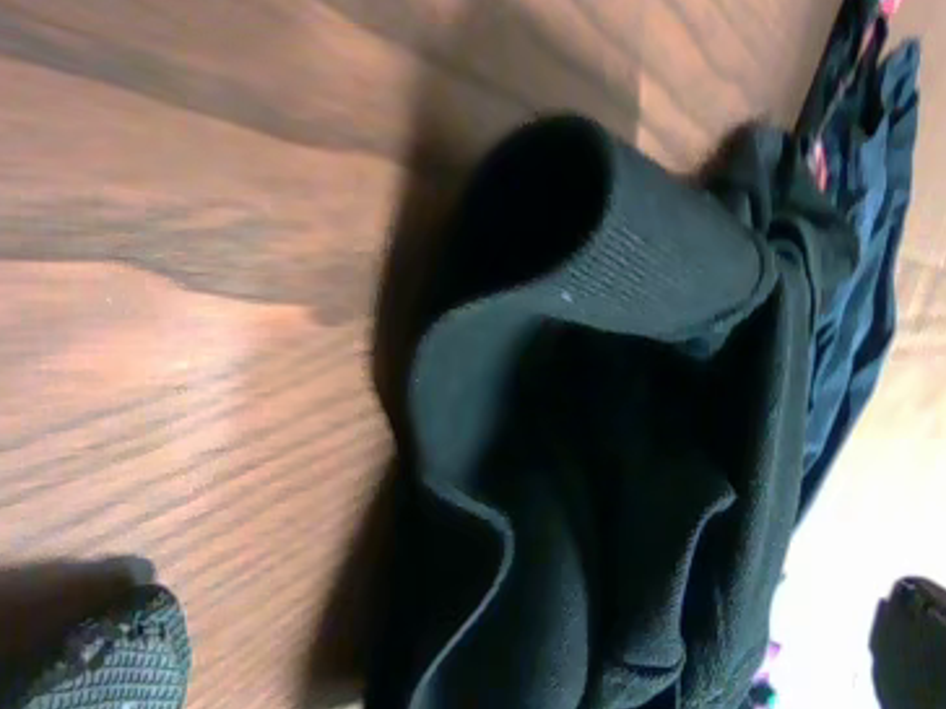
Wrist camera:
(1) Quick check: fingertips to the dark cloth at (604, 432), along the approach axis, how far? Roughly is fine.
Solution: Roughly 7 cm.
